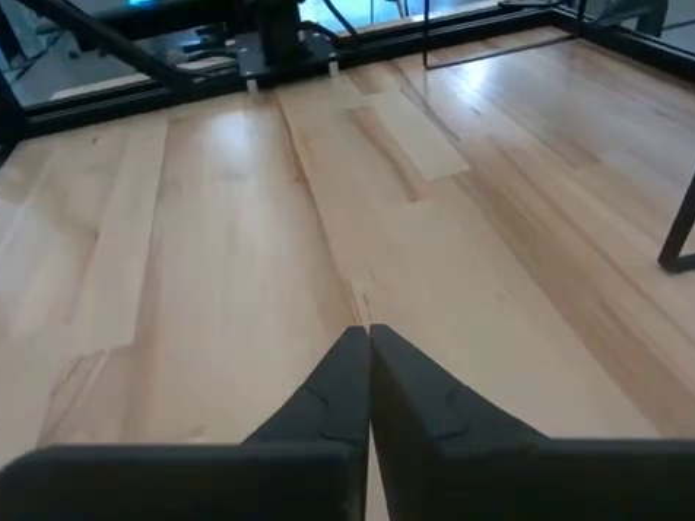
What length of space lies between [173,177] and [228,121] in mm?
117

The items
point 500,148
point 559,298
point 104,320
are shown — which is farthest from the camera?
point 500,148

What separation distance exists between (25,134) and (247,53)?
301 millimetres

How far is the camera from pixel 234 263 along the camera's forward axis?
1.142 feet

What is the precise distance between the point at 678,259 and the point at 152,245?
0.36 metres

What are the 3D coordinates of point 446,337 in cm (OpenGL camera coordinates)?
(5.6, -4.4, -27.5)

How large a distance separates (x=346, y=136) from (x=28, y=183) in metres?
0.34

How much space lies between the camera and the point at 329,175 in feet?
1.40

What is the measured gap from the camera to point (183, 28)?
2.821 ft

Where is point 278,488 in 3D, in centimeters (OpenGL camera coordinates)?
(-0.5, -1.8, -3.6)

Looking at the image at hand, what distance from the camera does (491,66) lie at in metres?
0.57

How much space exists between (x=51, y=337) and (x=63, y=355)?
22mm

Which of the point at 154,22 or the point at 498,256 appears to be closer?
the point at 498,256

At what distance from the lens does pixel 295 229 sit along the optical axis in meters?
0.37

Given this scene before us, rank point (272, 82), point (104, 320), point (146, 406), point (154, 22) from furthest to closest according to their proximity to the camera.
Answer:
point (154, 22), point (272, 82), point (104, 320), point (146, 406)

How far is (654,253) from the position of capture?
1.012 ft

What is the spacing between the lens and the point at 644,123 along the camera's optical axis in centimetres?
43.2

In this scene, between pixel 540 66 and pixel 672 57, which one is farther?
pixel 540 66

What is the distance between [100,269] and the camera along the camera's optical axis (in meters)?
0.36

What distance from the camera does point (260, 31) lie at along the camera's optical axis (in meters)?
0.59

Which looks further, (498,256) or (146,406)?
(498,256)

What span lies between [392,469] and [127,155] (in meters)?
0.51

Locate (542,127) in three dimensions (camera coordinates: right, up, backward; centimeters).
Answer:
(17.8, 12.1, -44.7)
